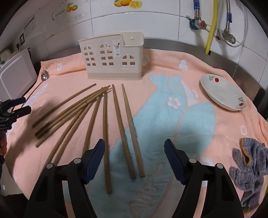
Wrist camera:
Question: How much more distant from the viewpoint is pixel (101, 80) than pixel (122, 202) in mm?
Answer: 204

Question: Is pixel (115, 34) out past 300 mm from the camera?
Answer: no

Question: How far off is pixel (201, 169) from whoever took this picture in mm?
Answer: 54

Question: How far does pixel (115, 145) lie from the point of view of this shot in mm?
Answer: 163

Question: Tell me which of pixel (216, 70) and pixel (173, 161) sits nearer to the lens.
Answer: pixel (173, 161)

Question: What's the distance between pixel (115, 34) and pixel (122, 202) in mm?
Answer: 332

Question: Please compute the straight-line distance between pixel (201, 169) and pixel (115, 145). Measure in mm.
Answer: 135

